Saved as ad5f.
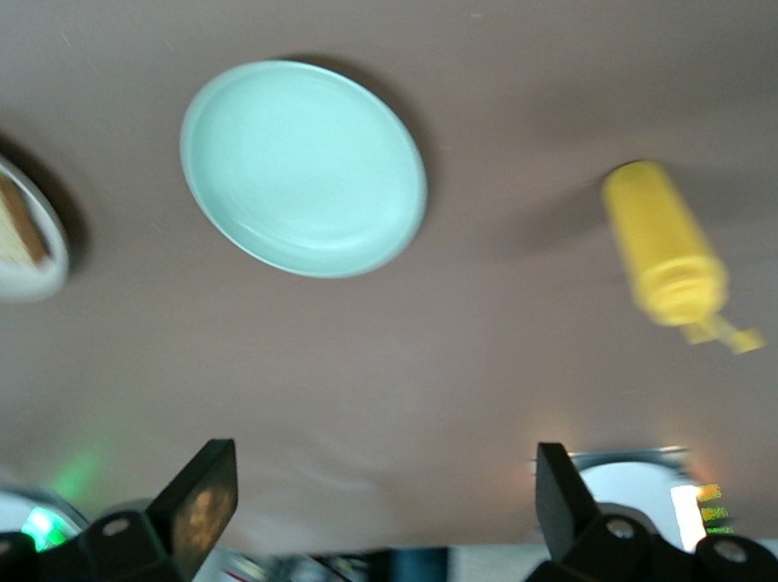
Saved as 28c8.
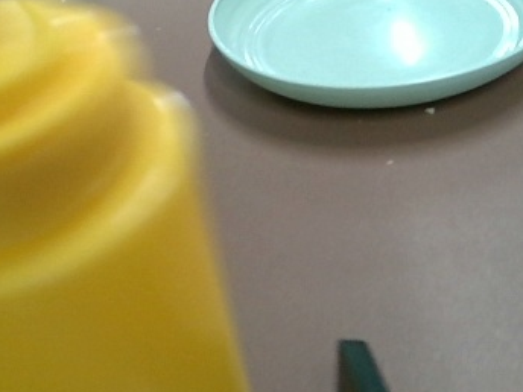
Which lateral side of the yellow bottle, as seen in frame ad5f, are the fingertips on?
left
